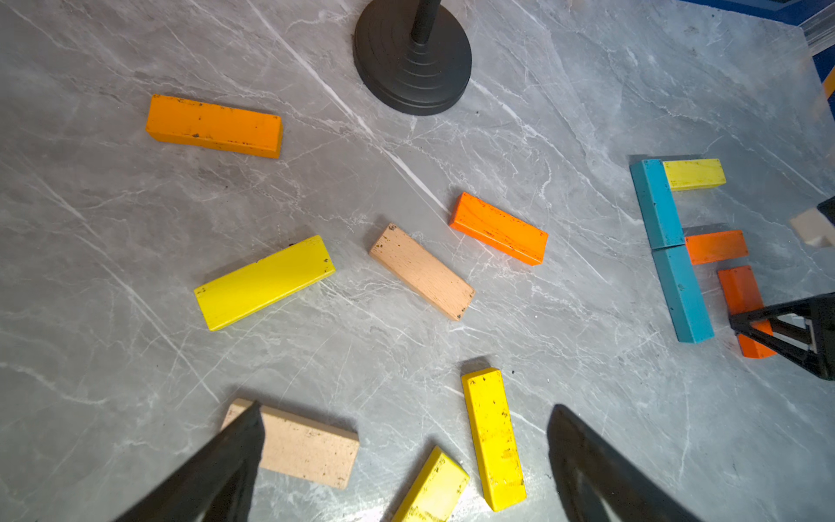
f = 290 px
the veined grey marble relative to gripper = 23.0 cm to the right, 10.3 cm up and 32.8 cm forward
lateral move to align with the yellow bar at pixel <230, 298> = 12.1 cm to the left
closer object to fingertips the orange bar at pixel <714, 247> vs the orange block at pixel <479, 220> = The orange block
fingertip plane to the yellow bar at pixel <230, 298> = 10.3 cm
